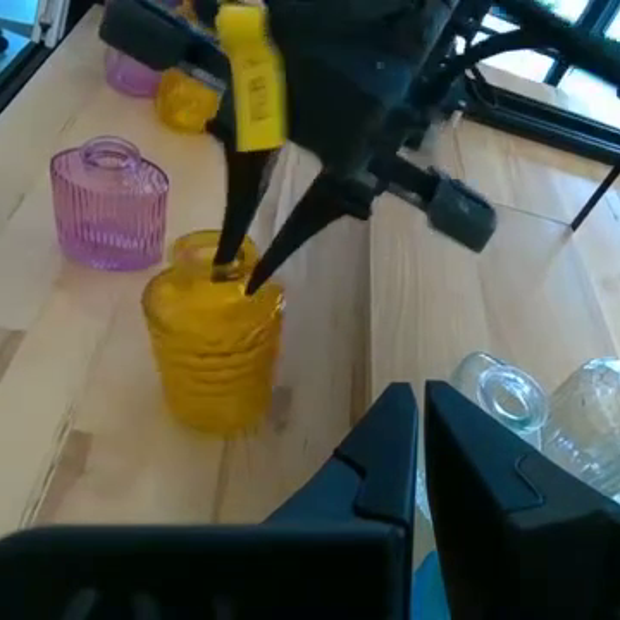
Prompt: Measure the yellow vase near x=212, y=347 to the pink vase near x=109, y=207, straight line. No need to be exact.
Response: 0.14 m

